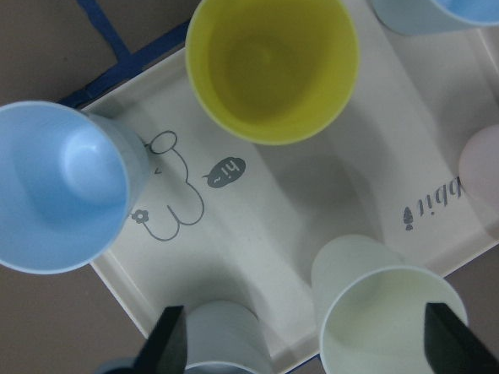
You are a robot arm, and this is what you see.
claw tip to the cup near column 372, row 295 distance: 0.127 m
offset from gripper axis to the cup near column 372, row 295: right: 0.056 m, down: 0.040 m
